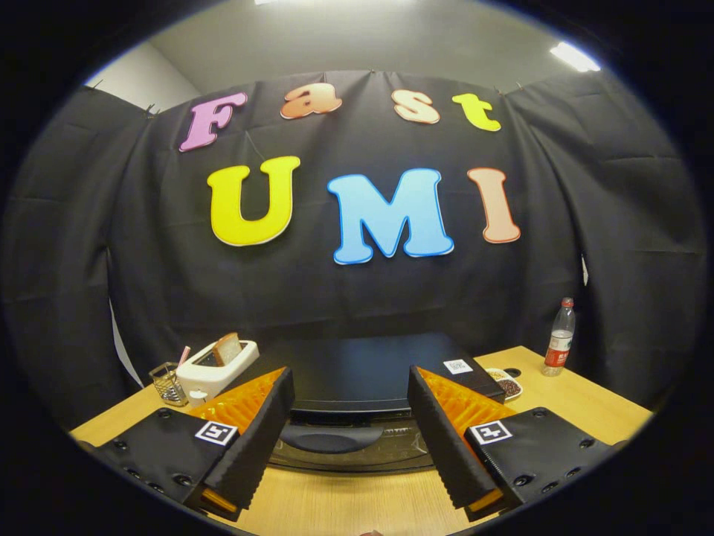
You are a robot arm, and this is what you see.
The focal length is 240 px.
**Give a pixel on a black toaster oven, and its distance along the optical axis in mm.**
(368,368), 280 millimetres

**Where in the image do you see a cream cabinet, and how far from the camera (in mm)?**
Not in view.

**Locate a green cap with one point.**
Can't see any green cap.

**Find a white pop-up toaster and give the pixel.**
(220,373)

